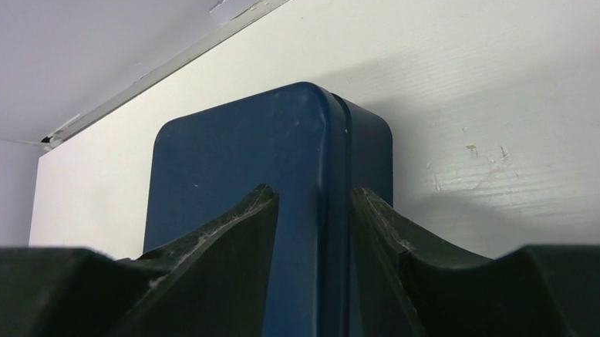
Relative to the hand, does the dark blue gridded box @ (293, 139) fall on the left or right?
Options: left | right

left

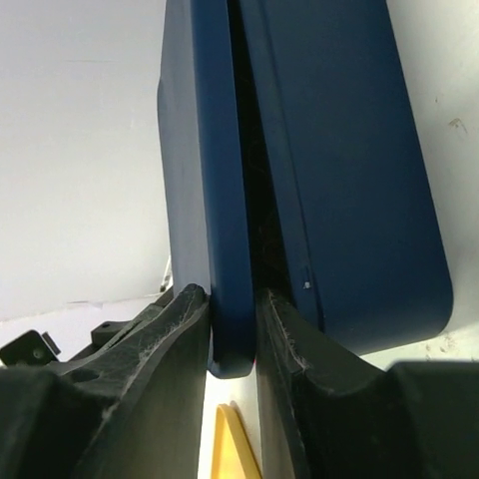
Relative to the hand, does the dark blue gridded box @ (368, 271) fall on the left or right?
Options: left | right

right

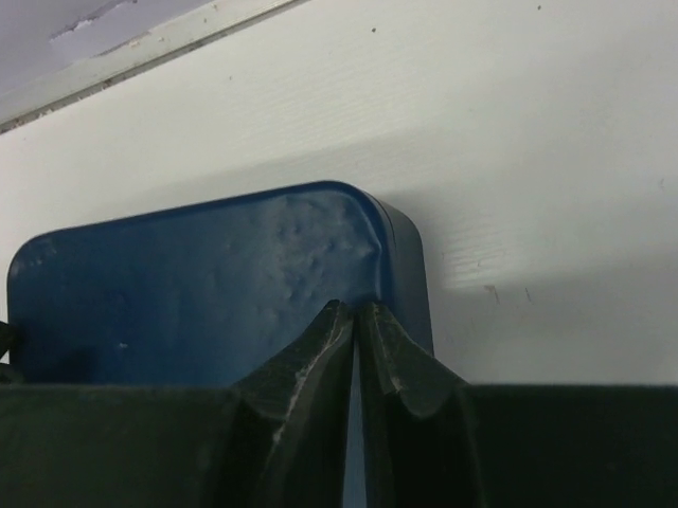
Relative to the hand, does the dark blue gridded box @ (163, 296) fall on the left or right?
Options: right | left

left

